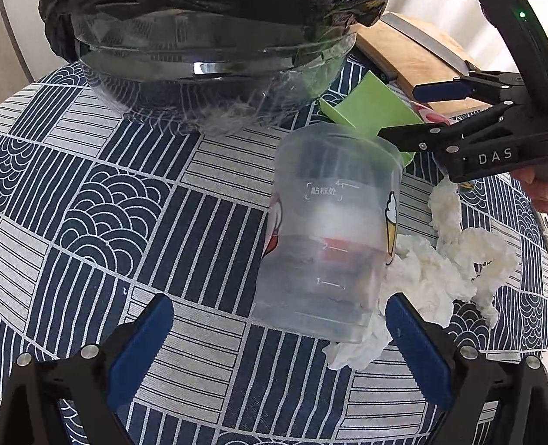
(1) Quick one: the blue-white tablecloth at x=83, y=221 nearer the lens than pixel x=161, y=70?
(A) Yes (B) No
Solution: (B) No
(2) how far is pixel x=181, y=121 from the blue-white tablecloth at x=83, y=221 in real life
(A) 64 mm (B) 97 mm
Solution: (B) 97 mm
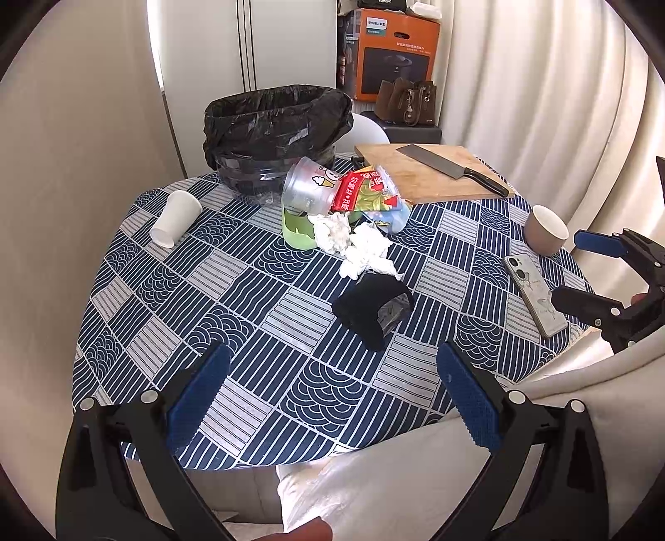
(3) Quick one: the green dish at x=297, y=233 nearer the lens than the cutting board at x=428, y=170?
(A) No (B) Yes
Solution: (B) Yes
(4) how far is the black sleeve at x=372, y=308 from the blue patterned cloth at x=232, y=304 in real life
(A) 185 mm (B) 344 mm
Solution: (A) 185 mm
